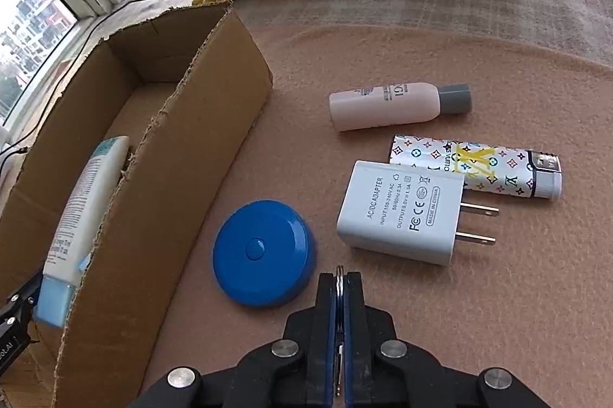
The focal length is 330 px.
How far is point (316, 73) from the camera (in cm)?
20.2
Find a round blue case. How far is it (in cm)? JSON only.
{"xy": [262, 253], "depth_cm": 14.3}
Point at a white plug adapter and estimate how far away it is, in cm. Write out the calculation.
Position in the image: (403, 218)
Endpoints: (411, 258), (426, 169)
Size in the image = sqrt((426 - 411)^2 + (258 - 169)^2) = 90 px
Real size ≈ 3.6 cm
Depth = focal length * real size / size in the image = 330 * 3.6 / 90 = 13.2 cm
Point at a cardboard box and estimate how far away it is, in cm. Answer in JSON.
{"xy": [208, 102], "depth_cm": 14.8}
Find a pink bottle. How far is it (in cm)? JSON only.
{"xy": [392, 105], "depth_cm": 15.6}
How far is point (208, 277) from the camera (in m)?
0.160
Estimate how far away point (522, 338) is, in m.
0.112
